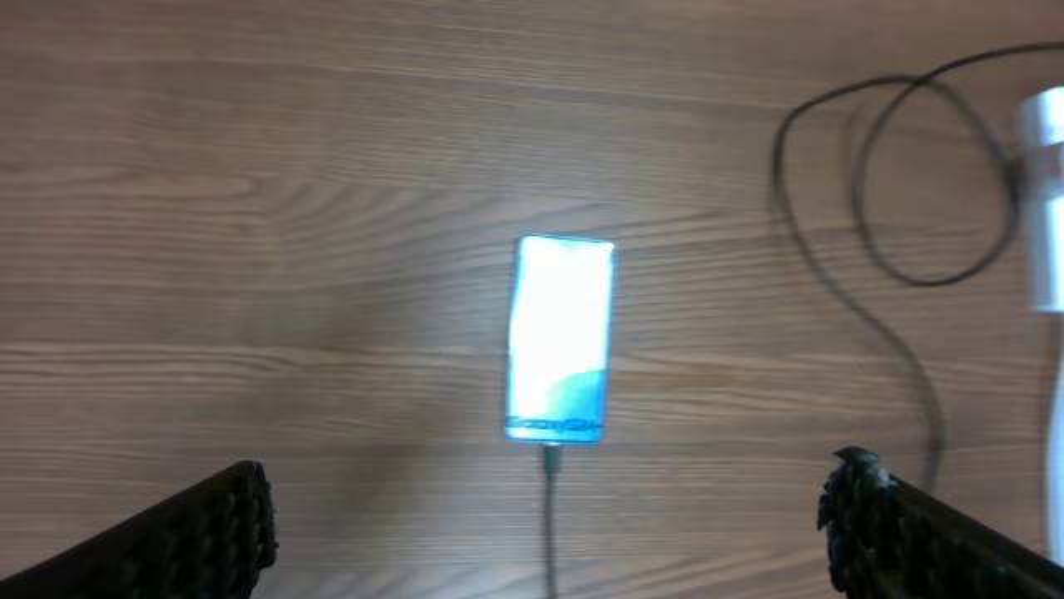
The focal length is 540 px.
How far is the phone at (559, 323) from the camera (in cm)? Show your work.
Real size: about 15.8 cm
Edge pixels: (553, 443), (565, 237)
Size in the image = sqrt((565 - 553)^2 + (443 - 237)^2) = 206 px
Distance = focal length * real size / size in the image = 540 * 15.8 / 206 = 41.4 cm
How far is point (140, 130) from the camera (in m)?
0.38
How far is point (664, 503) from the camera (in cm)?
43.1
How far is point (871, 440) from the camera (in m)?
0.47
